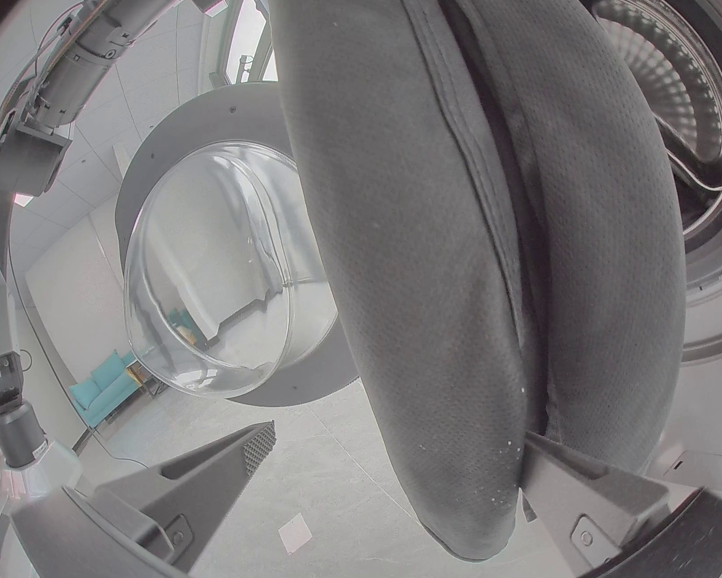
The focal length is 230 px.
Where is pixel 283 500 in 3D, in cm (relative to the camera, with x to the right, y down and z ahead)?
(-15.7, 40.1, 33.0)

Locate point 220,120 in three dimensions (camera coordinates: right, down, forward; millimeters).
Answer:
(-163, -196, 213)

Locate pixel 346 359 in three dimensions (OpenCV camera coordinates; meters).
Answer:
(-0.020, 0.091, 0.293)

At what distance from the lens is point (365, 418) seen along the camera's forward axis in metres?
0.513

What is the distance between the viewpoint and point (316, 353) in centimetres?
28.9

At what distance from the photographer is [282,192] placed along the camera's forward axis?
23.5cm

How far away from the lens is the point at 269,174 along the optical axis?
23.2 centimetres

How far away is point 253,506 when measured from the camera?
1.043 ft

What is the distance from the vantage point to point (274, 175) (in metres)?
0.233

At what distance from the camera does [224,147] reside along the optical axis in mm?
221

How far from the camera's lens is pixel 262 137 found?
21.9 cm

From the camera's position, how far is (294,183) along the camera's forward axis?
0.768ft
